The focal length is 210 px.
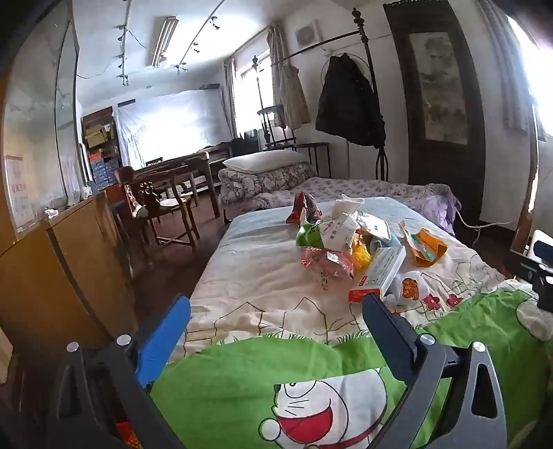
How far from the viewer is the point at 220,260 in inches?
15.27

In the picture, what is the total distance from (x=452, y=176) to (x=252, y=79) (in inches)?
120.78

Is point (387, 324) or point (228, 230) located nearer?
point (387, 324)

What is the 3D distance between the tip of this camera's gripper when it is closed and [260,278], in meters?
0.192

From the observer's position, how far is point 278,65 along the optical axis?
6.655 feet

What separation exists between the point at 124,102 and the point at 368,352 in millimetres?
4197

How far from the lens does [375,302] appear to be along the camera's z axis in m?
0.093

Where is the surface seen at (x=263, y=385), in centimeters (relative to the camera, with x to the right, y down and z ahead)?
(-0.8, 9.7, 11.3)

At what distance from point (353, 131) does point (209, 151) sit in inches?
113.70

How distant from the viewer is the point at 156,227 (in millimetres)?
2344

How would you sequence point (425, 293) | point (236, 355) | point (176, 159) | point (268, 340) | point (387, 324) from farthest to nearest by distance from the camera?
1. point (176, 159)
2. point (425, 293)
3. point (268, 340)
4. point (236, 355)
5. point (387, 324)

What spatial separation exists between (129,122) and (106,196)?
2.406 m

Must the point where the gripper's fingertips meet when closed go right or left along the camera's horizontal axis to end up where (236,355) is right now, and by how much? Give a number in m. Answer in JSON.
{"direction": "left", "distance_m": 0.031}

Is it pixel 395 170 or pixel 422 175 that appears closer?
pixel 422 175

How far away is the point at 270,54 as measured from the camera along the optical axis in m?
2.095

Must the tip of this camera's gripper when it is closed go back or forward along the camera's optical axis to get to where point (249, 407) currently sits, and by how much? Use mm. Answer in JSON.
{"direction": "back", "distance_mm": 36}

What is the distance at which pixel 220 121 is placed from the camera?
11.207ft

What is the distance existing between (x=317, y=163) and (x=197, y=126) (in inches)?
94.11

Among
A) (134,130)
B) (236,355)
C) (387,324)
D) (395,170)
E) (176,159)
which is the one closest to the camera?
(387,324)

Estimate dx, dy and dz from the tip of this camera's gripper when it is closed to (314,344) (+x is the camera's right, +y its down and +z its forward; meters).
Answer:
(0.034, 0.064, 0.041)

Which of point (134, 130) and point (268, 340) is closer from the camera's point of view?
point (268, 340)

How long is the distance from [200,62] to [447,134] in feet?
11.596

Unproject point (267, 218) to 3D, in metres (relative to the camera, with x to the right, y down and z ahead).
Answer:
(-0.026, -0.044, 0.577)

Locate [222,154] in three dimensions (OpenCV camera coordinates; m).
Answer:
(-0.985, -1.466, 3.594)

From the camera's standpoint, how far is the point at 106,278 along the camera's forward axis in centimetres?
71.5

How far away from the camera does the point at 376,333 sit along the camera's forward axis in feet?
0.280

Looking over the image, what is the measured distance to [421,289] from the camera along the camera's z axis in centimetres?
21.3
